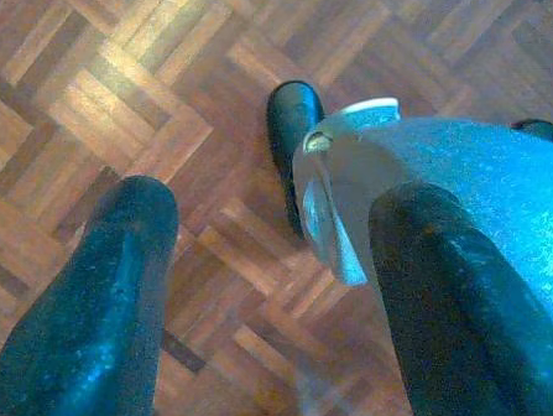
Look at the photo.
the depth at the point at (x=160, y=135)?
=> roughly 62.2 centimeters
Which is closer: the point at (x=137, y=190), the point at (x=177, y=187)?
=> the point at (x=137, y=190)
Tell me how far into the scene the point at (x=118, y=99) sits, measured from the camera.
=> roughly 61.0 centimeters
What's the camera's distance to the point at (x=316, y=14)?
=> roughly 59.9 centimeters
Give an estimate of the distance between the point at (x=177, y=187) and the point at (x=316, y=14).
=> roughly 27.6 centimeters
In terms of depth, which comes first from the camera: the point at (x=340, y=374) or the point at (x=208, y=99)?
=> the point at (x=208, y=99)
